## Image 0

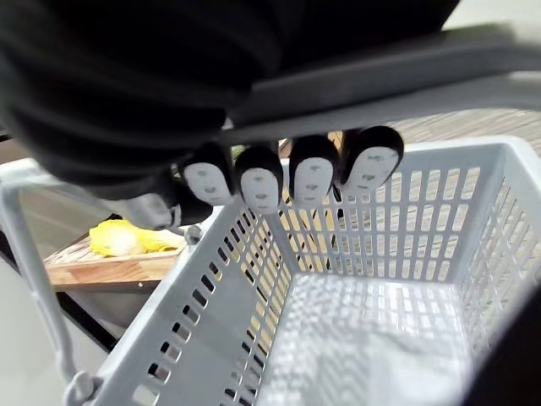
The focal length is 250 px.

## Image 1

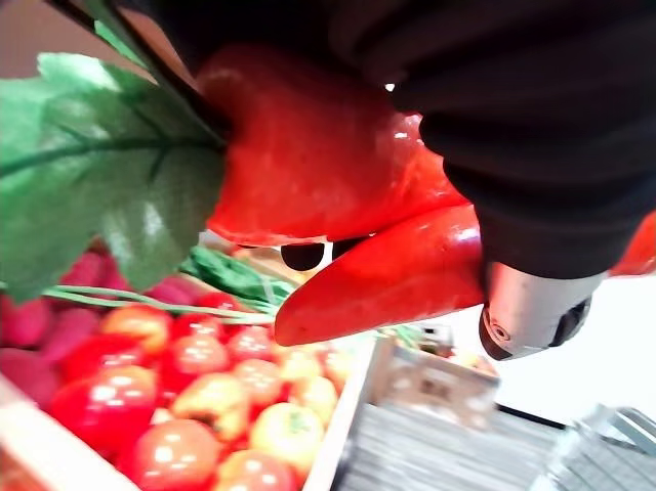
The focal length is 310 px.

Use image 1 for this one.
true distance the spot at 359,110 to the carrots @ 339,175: 2cm
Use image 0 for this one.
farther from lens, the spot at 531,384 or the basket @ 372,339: The basket @ 372,339
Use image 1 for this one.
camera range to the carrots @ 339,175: 9cm
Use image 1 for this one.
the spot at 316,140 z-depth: 8cm
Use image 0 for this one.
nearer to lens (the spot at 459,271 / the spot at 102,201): The spot at 102,201
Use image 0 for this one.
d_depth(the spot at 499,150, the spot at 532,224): 5cm
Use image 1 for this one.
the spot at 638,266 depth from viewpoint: 14cm
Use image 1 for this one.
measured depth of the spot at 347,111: 8cm
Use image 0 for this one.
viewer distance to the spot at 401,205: 27cm
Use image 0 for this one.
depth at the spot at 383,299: 33cm
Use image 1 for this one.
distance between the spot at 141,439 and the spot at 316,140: 28cm
